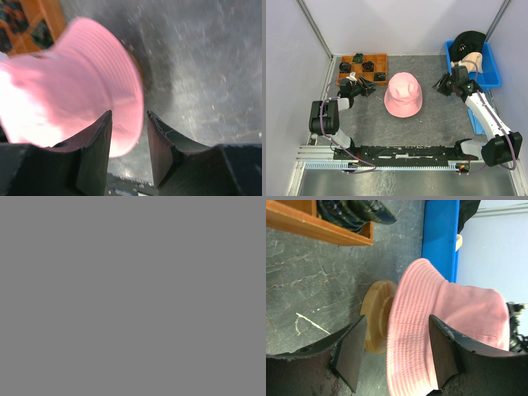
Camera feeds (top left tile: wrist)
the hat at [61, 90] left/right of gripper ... Left.
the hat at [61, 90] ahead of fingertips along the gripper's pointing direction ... 5.2 centimetres.
